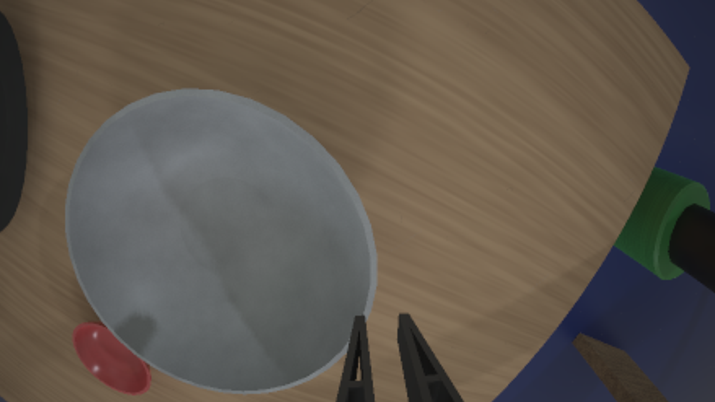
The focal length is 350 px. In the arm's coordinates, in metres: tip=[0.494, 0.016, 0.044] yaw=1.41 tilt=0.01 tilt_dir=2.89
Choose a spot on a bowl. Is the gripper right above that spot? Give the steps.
Bowl: at (220, 241)
Spot straight below the gripper: (368, 250)
Gap right in the picture ≈ -0.085 m
Gap up in the picture ≈ -0.017 m, ignoring height (the point only appears above the landing spot because of the viewpoint)
Picture right, in the arm's axes = (cos(yaw), sin(yaw)) = (cos(1.41), sin(1.41)) = (0.160, 0.987)
Picture up, in the arm's axes = (-sin(yaw), cos(yaw)) = (-0.987, 0.160)
Move = gap right * picture right + gap up * picture up = -0.085 * (0.160, 0.987) + (-0.017) * (-0.987, 0.160) = (0.003, -0.087) m
Goal = tip + move = (0.494, 0.016) + (0.003, -0.087) = (0.497, -0.071) m
Length of the move = sqrt(0.003^2 + (-0.087)^2) = 0.087 m
Lined up (within 0.02 m)? 0.087 >= 0.02, so no
